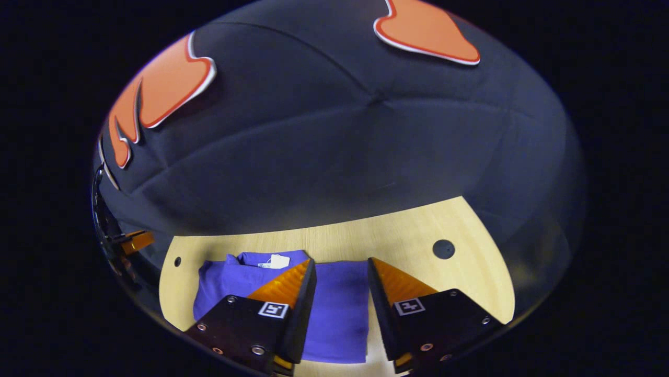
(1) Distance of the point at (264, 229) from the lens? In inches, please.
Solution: 15 inches.
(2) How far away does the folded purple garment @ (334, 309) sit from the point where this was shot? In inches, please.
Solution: 9 inches.
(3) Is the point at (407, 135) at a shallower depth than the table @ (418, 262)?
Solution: Yep.
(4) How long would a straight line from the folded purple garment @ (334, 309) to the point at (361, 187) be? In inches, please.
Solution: 9 inches.
